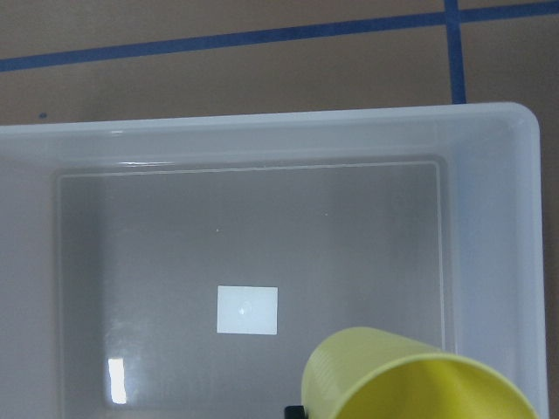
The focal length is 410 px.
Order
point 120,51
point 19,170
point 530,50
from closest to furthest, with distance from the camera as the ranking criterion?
1. point 19,170
2. point 530,50
3. point 120,51

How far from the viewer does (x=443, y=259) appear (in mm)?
312

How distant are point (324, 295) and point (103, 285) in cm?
18.2

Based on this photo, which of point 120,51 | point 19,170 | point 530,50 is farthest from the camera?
point 120,51

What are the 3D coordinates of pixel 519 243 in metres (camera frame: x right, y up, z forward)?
(0.133, -0.018, 0.225)

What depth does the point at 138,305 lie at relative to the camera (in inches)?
13.14

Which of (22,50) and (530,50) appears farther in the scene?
(22,50)

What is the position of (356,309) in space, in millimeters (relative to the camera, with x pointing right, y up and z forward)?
(60, -76, 318)

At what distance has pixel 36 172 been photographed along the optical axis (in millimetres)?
312

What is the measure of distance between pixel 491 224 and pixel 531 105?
118mm

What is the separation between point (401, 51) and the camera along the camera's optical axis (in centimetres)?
31.9

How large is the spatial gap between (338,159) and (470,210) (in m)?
0.103

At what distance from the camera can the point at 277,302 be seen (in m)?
0.324

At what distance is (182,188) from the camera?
332 millimetres

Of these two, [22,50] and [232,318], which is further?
[22,50]

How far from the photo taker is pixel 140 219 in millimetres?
335

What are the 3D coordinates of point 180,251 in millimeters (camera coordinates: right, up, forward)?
(-81, -33, 332)

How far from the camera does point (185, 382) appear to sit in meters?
0.329

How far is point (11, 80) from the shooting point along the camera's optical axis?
1.149 feet

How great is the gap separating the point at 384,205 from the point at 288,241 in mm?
80

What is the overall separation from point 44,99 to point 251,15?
0.622ft

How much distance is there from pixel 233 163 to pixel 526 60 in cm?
24.0
